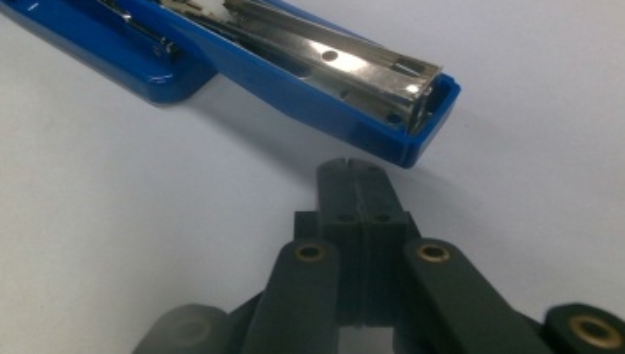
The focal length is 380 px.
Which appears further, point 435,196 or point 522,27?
point 522,27

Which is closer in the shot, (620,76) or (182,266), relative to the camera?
(182,266)

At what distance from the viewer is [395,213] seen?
78 millimetres

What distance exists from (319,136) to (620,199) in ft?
0.31

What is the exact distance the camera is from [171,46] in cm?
12.7

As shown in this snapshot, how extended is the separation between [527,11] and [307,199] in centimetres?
13.0

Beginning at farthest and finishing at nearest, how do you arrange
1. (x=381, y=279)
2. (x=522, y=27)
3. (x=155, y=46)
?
(x=522, y=27), (x=155, y=46), (x=381, y=279)

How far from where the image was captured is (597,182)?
0.12 meters

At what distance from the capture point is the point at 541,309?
0.10 m

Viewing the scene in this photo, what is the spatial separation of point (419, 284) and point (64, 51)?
0.16m

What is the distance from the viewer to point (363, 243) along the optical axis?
2.97 inches

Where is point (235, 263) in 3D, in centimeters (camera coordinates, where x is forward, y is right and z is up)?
(10.7, -2.2, -2.4)

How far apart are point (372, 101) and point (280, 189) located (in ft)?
0.14

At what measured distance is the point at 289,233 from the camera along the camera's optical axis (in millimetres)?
112

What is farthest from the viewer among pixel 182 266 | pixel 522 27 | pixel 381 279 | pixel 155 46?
pixel 522 27

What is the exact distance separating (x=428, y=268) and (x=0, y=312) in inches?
4.32

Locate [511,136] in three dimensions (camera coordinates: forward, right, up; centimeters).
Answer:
(12.9, 6.7, 1.4)

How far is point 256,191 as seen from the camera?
119 millimetres

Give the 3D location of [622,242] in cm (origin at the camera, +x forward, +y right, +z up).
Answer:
(11.0, 9.0, -1.9)

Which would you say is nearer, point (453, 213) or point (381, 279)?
point (381, 279)

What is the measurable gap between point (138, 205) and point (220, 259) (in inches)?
1.27

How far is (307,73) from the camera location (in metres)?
0.10

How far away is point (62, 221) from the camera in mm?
114
